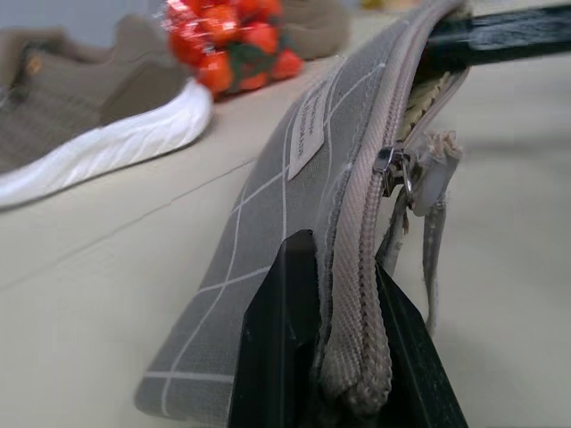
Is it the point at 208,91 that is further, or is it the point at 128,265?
the point at 208,91

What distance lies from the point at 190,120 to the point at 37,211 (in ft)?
0.478

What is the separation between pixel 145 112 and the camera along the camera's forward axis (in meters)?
0.298

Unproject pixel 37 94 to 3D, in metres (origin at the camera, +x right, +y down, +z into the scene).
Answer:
(-0.194, -0.095, 0.272)

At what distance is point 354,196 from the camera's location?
2.89 inches

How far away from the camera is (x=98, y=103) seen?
0.923 feet

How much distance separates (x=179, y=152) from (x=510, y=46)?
0.839 ft

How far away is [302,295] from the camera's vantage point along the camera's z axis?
0.064 m

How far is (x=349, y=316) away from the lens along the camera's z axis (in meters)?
0.062

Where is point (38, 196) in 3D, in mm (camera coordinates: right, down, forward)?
(-209, -16, 296)

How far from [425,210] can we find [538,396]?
66mm

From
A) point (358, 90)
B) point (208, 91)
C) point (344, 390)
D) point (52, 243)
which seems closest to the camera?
point (344, 390)

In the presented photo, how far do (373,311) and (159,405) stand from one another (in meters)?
0.085

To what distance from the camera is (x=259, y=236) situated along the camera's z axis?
0.445 feet

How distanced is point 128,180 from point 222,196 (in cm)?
10.4

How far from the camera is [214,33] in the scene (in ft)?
1.149

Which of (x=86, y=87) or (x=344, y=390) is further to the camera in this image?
(x=86, y=87)

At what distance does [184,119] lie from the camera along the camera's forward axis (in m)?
0.307

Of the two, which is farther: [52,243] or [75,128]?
[75,128]

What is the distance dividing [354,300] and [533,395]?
0.078 meters

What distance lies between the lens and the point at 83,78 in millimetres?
275

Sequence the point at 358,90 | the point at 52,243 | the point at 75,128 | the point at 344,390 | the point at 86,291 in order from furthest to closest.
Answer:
1. the point at 75,128
2. the point at 52,243
3. the point at 86,291
4. the point at 358,90
5. the point at 344,390

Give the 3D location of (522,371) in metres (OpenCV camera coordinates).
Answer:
(0.072, 0.047, 0.106)
